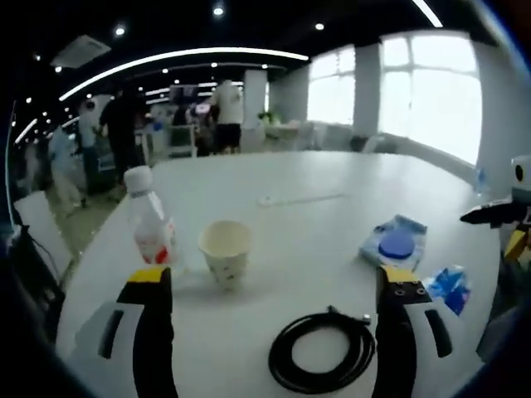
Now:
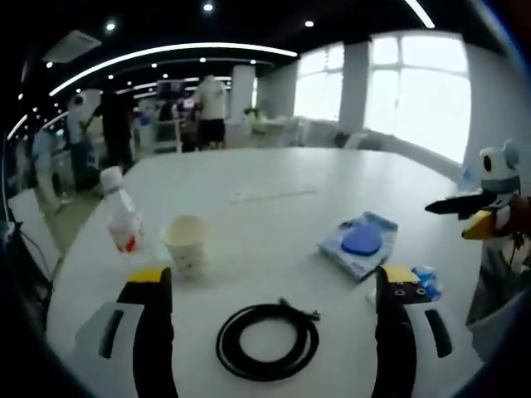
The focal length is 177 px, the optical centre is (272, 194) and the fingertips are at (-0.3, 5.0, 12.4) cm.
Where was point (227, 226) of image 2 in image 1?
[262, 232]
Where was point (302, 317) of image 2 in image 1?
[354, 324]
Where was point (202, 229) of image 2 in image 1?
[244, 236]
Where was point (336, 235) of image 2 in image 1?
[373, 240]
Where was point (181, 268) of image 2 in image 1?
[219, 279]
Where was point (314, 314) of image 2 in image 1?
[364, 319]
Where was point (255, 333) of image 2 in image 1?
[306, 344]
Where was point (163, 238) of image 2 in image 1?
[200, 246]
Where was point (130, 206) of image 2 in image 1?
[161, 212]
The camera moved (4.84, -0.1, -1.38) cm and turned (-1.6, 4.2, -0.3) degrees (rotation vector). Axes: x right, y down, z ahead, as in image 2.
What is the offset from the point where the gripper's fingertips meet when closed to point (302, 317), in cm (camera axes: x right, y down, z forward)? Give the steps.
Same point in image 1: (354, 324)
Lens distortion: too large to triangulate
Depth by eye ~ 17.6 cm
Right of the camera ~ 3.6 cm
Down from the camera ~ 15.1 cm
From the fingertips = (right, down, depth) - fingertips = (3.6, 15.1, 17.6) - (-0.3, 5.0, 12.4) = (3.9, 10.1, 5.2) cm
Between the fingers? no
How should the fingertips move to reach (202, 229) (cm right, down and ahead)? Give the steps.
Same point in image 1: (244, 236)
Lens distortion: too large to triangulate
Depth by eye ~ 23.1 cm
Right of the camera ~ -9.9 cm
Down from the camera ~ 4.8 cm
From the fingertips = (right, down, depth) - fingertips = (-9.9, 4.8, 23.1) - (-0.3, 5.0, 12.4) = (-9.6, -0.2, 10.7) cm
Between the fingers? no
